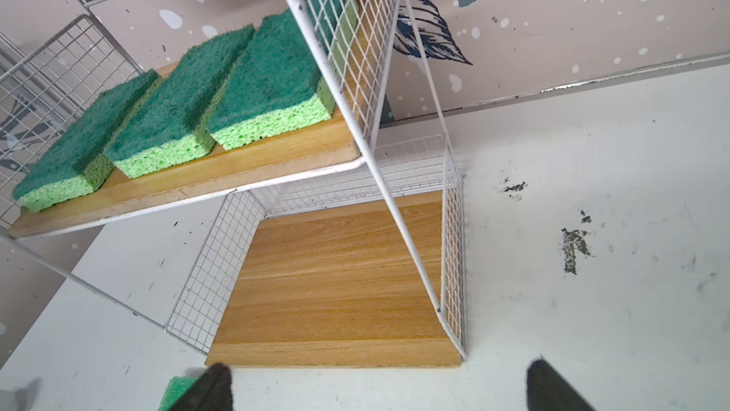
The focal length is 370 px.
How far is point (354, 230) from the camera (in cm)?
45.9
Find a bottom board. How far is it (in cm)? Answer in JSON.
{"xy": [327, 302], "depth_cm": 40.3}
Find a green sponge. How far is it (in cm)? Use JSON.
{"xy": [72, 169], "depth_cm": 23.8}
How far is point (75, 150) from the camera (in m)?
0.26
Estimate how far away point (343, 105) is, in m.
0.15
